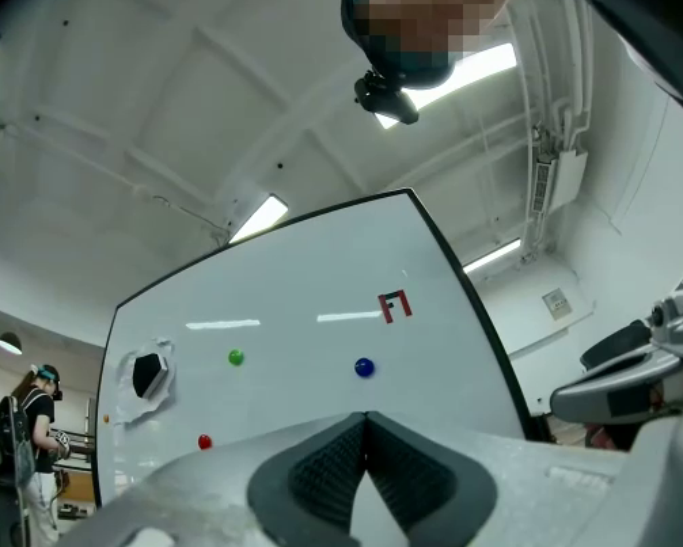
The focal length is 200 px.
In this photo, of the blue magnet at pixel x=363, y=368 and point x=306, y=167, the more distant one is point x=306, y=167.
In this image, the depth of point x=496, y=170 is roughly 2192 mm.
Depth-wise, of point x=484, y=311 and point x=215, y=236, the nearer is point x=484, y=311.
Point x=409, y=192 appears at a camera distance of 518 mm.
In this image, the depth of point x=416, y=280 is roughly 362 mm.
Relative to the camera, point x=378, y=230 sits at a depth of 458 mm.
The Euclidean distance from point x=496, y=170 to point x=215, y=236 measures 3509 mm.
